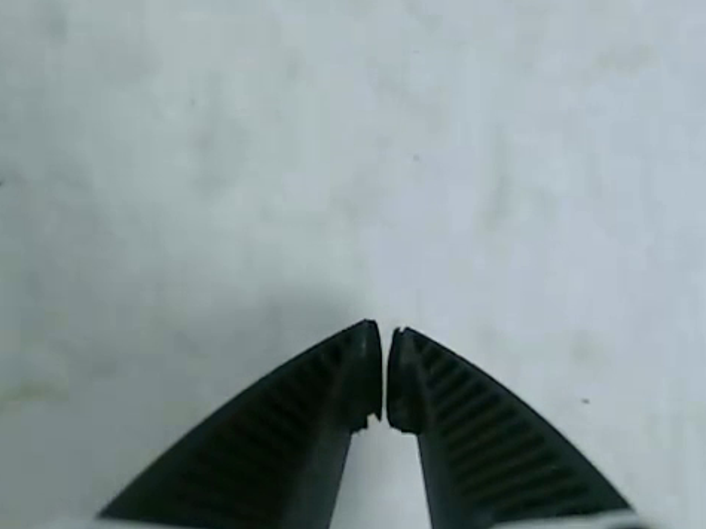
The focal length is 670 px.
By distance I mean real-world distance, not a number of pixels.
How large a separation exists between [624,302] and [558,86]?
0.164ft

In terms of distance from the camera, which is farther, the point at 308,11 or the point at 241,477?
the point at 308,11

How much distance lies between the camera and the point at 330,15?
14.8cm

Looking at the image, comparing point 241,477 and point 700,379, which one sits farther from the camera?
point 700,379

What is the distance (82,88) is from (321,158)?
0.053 metres

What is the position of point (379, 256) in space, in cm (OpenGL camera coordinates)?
(0.6, 0.2, -14.2)

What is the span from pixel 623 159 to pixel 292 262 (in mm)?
76

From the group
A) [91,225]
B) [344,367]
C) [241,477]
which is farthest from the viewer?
[91,225]

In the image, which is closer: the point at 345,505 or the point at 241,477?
the point at 241,477

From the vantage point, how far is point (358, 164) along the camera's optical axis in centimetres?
14.4

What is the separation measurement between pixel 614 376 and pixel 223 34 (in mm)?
112

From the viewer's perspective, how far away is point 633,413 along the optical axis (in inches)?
5.44

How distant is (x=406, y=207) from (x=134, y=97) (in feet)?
0.205

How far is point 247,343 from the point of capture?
5.58 inches

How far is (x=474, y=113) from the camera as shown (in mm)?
145

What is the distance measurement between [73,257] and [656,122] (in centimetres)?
12.9

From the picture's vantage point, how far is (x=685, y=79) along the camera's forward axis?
0.146 meters

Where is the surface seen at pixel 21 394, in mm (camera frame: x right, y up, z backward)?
(-65, -26, -141)

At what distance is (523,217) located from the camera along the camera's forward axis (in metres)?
0.143

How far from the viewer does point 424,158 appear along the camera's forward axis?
5.67 inches

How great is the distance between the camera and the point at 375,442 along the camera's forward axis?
140 mm

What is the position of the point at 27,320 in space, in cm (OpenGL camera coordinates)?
(-6.5, -1.1, -14.3)

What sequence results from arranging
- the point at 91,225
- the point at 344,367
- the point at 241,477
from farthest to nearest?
the point at 91,225 > the point at 344,367 > the point at 241,477
